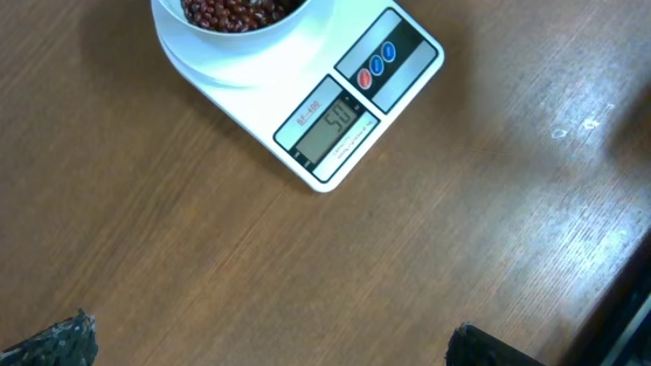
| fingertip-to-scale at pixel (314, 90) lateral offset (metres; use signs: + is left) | -0.029 |
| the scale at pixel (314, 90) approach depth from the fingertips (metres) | 0.232 |
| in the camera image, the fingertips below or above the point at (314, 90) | below |
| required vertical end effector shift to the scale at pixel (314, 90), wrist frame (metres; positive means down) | -0.025 |
